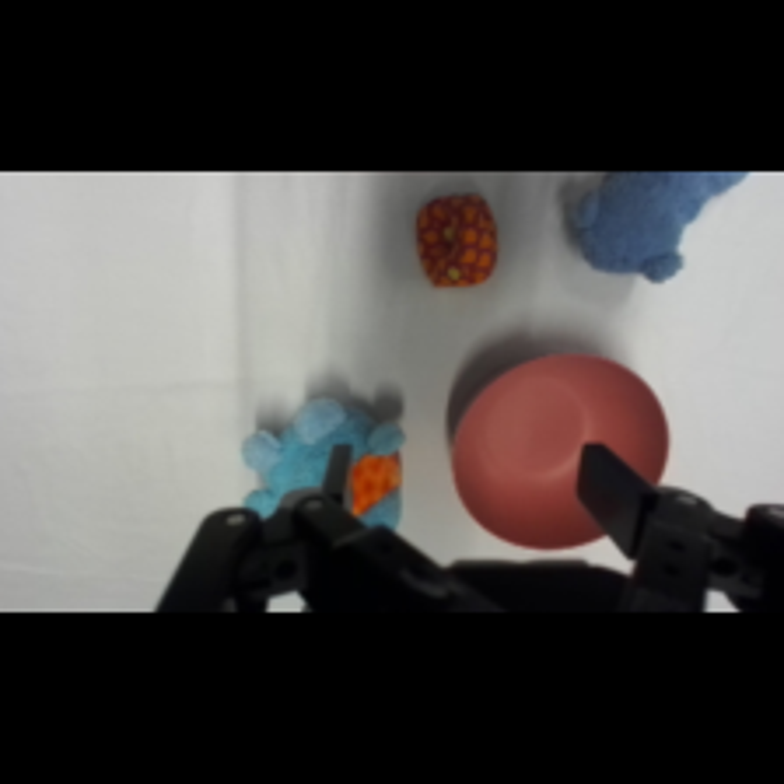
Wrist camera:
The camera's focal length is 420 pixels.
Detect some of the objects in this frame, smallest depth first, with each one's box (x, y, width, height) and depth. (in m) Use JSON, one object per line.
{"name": "light blue plush toy", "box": [570, 172, 179, 112], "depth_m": 0.293}
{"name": "light blue plush toy", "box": [242, 399, 164, 129], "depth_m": 0.354}
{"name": "red bowl", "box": [452, 357, 216, 193], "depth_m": 0.412}

